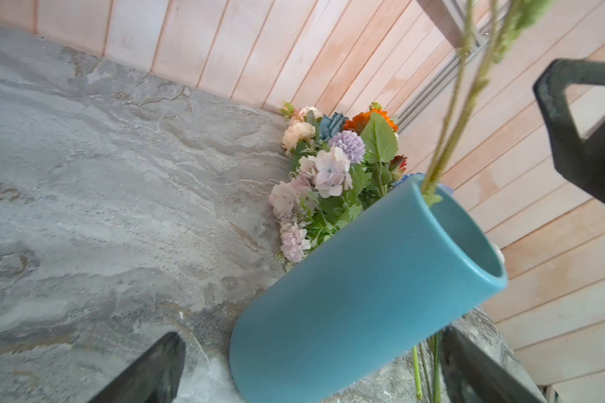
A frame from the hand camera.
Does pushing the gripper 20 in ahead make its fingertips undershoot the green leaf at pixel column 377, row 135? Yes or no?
no
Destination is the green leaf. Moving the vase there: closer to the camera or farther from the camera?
farther
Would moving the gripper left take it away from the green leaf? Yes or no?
yes
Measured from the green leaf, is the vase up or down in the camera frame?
down
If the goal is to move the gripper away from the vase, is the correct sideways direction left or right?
left
